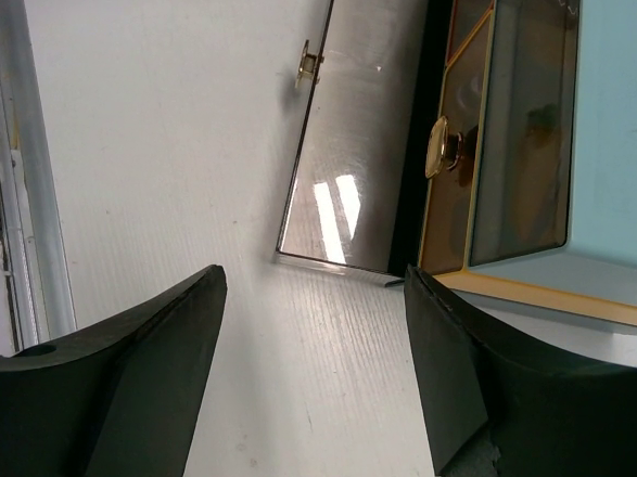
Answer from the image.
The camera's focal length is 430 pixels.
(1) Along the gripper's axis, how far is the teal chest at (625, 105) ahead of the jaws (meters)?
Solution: roughly 0.059 meters
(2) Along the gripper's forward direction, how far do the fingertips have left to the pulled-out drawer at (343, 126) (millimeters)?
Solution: roughly 240 millimeters
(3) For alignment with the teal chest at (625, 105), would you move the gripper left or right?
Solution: right
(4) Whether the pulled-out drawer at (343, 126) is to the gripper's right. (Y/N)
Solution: Y
